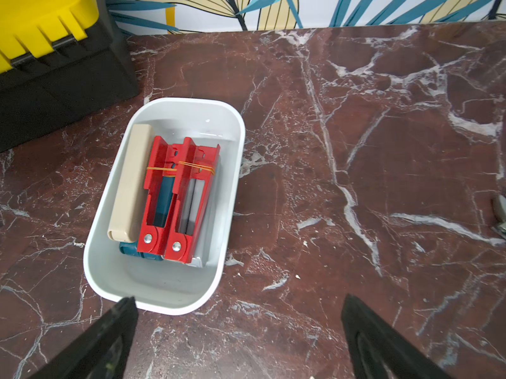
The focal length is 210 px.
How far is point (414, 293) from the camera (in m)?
0.251
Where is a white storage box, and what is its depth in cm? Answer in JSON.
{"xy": [170, 287], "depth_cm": 27.7}
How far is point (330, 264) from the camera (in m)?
0.272
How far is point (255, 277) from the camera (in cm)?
27.7
